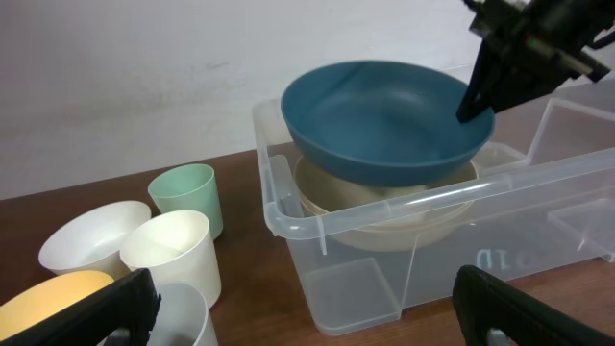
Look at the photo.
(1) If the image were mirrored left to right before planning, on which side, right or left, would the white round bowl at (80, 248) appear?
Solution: right
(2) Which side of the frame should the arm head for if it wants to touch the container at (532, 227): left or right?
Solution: right
